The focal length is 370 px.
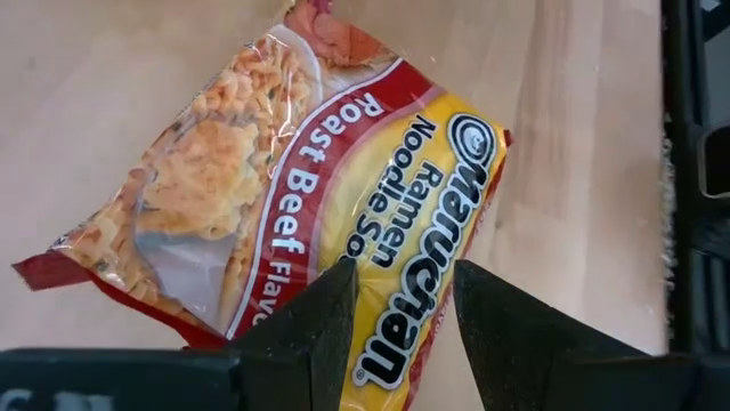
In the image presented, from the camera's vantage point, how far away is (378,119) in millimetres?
127

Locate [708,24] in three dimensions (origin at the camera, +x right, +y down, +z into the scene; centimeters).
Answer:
(22.2, -12.0, 23.9)

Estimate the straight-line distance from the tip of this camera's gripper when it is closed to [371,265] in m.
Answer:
0.010

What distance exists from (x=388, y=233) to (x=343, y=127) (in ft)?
0.127

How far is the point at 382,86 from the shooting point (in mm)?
132

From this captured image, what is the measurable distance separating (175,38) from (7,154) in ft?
0.245

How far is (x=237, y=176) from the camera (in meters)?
0.113

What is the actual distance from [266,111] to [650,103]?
214mm

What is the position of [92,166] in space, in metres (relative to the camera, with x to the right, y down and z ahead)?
(-0.100, -0.016, 0.133)

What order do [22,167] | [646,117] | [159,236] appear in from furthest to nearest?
[646,117], [22,167], [159,236]

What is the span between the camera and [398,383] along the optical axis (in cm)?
11.0

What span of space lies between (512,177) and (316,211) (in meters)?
0.102

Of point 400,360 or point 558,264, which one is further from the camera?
point 558,264

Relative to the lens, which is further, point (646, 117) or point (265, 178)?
point (646, 117)

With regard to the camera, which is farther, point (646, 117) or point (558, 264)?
point (646, 117)

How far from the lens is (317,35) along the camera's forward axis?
0.439 feet

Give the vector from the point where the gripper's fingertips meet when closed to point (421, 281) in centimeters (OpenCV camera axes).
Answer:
(0.7, 0.4, 0.7)

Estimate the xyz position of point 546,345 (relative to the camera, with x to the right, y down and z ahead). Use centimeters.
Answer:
(2.9, 2.2, 6.0)

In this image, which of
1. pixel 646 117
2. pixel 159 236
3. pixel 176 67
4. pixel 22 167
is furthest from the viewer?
pixel 646 117

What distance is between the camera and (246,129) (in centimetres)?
11.8

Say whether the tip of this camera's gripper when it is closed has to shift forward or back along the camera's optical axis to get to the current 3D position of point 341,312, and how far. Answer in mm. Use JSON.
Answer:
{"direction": "back", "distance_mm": 29}

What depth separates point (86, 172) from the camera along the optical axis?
13.2 centimetres

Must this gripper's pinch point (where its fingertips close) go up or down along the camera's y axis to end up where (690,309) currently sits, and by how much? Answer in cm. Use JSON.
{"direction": "down", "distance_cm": 2.8}

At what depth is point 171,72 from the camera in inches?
5.92

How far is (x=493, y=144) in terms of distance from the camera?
0.135m

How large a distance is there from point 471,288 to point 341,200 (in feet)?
0.160

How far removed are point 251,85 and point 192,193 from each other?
0.136ft
